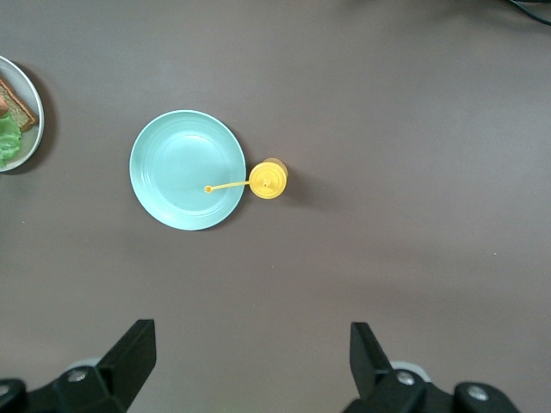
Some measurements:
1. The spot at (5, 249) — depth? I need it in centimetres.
approximately 63.2 cm
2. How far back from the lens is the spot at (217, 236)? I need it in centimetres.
approximately 59.5 cm
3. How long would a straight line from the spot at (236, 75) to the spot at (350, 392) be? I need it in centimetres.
approximately 61.0 cm
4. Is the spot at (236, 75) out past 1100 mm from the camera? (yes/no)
no
